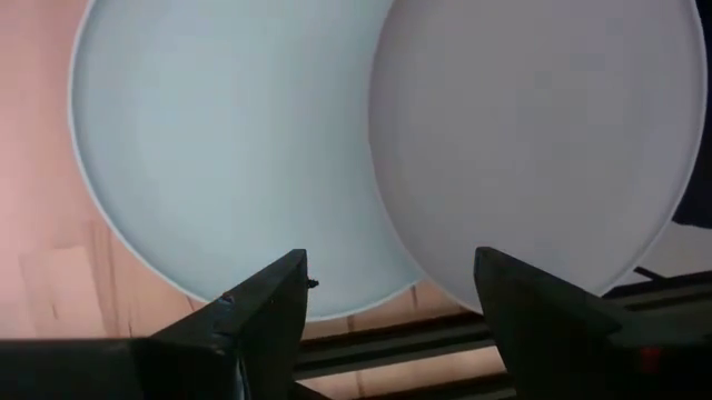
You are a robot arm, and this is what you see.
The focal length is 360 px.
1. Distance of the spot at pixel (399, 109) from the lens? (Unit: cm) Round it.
Depth: 22 cm.
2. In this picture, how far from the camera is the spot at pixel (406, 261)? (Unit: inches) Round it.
Approximately 10 in.
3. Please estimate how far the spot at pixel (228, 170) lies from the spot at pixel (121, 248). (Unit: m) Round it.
~0.09 m
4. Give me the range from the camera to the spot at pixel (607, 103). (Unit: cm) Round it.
It's about 26 cm away.
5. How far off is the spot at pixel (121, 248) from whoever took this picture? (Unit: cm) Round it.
25 cm, roughly.
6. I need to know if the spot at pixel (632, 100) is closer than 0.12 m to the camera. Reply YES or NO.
NO
